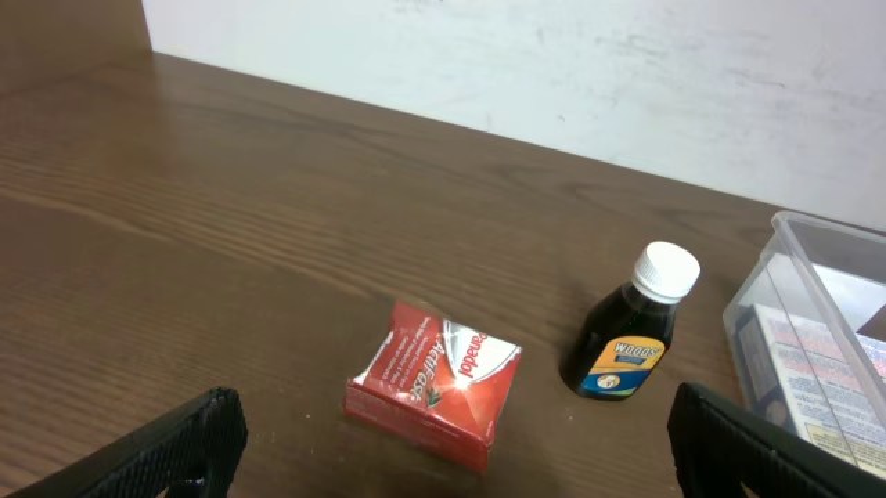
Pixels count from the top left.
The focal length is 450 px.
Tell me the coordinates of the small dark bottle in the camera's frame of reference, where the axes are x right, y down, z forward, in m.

(0.103, 0.055, 0.262)

